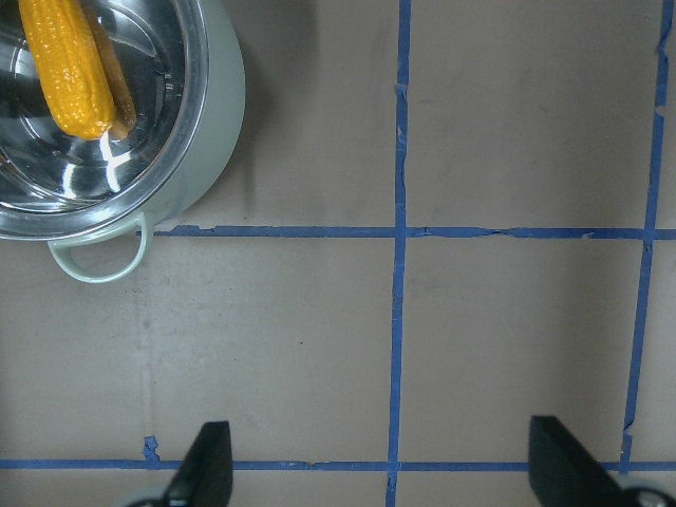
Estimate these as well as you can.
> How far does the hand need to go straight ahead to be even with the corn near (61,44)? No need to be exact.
Roughly 22 cm
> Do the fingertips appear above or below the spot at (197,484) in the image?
Above
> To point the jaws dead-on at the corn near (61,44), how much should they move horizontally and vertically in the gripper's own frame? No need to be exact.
22 cm left, 19 cm up
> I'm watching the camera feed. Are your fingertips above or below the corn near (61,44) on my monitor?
Below
